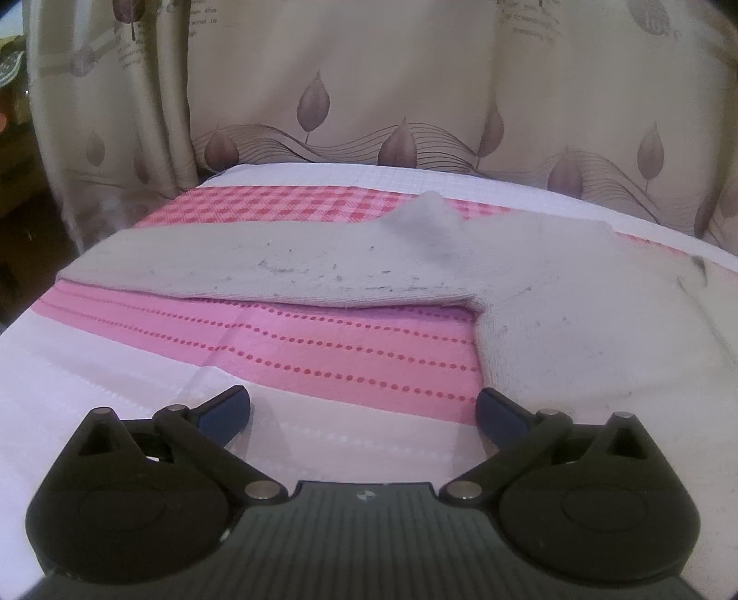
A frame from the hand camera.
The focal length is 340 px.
<question>The table at 92,369 is how far from the camera?</question>
<answer>17.2 cm</answer>
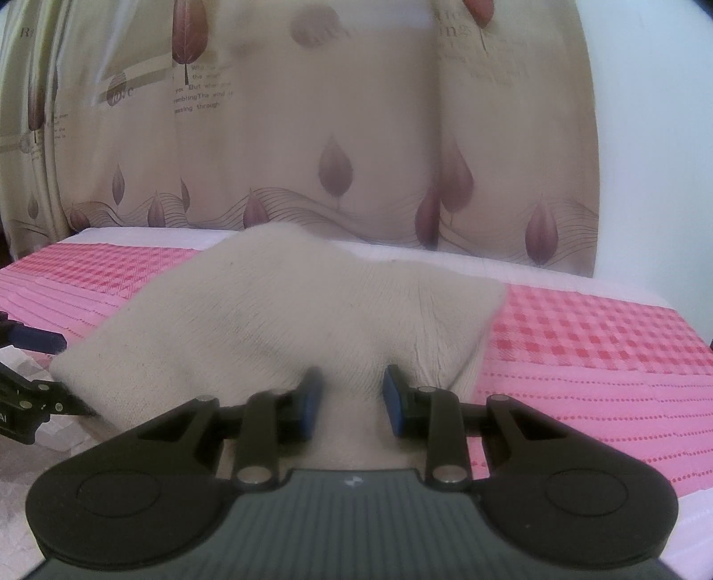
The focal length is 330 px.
<question>The beige curtain at 333,133 is how far from the camera?</question>
<answer>43.5 cm</answer>
